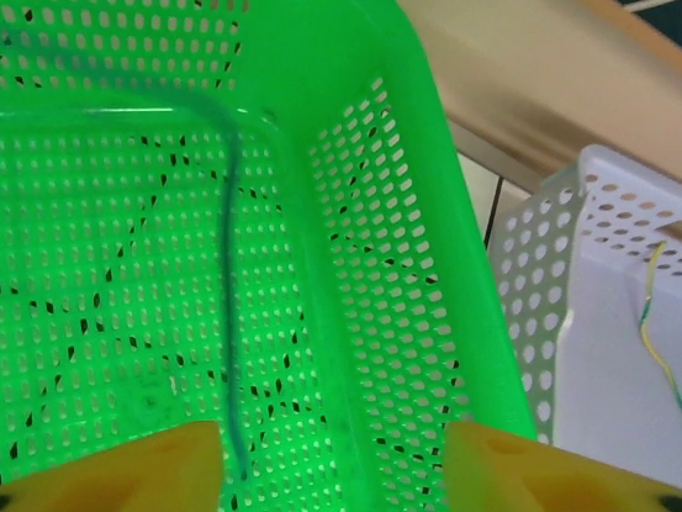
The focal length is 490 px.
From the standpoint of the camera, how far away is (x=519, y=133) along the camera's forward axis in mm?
360

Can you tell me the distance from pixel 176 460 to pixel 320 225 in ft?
0.65

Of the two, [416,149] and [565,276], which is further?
[565,276]

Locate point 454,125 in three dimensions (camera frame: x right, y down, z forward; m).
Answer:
(0.083, -0.095, 0.360)

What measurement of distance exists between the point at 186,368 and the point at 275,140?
0.448ft

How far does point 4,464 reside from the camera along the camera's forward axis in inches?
7.75

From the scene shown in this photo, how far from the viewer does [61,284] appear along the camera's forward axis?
0.22 m

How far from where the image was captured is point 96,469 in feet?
0.23

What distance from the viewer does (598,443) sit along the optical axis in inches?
12.45

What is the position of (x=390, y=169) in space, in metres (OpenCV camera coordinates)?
(0.022, -0.039, 0.225)

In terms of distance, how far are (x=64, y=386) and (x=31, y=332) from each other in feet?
0.10

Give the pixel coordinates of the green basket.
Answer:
[402,215]

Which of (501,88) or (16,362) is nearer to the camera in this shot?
(16,362)

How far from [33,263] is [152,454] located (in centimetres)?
18.7

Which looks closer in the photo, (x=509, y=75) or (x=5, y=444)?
(x=5, y=444)

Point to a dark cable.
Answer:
(230,313)

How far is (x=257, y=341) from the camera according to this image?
25.2 cm

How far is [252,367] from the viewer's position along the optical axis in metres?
0.25

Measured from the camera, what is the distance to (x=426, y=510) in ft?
0.71
